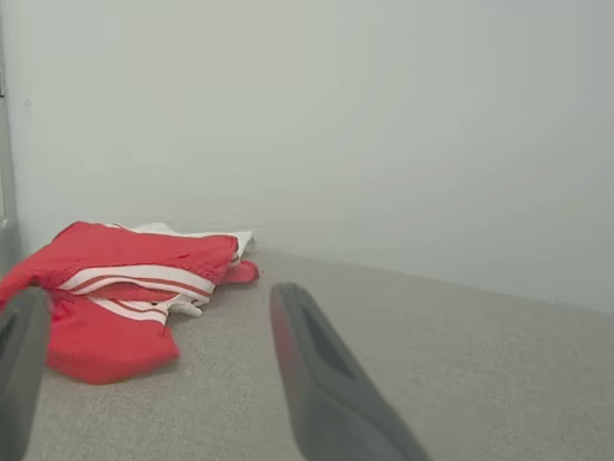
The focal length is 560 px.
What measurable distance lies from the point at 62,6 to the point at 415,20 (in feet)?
1.486

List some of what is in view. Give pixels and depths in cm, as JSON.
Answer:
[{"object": "garment", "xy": [120, 297], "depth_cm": 38.0}]

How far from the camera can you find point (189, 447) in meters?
0.297

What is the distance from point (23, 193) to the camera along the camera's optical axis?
83.8 centimetres

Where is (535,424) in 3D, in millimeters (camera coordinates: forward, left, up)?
(359, -134, -117)

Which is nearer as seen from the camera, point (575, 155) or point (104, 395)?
point (104, 395)

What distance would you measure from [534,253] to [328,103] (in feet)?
1.002

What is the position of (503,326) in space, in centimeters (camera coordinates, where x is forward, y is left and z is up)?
(47.3, -15.1, -7.6)

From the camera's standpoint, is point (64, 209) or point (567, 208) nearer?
point (567, 208)

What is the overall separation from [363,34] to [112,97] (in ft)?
1.113

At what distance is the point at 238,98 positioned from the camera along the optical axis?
28.69 inches

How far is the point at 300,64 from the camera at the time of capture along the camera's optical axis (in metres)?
0.704

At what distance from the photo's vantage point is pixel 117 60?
2.409 ft

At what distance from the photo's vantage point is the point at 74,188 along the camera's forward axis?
2.669 ft

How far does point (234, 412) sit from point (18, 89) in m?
0.671

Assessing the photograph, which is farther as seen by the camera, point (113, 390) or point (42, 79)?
point (42, 79)

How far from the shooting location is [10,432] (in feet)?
0.240

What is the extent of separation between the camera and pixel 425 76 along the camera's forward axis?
0.688 meters
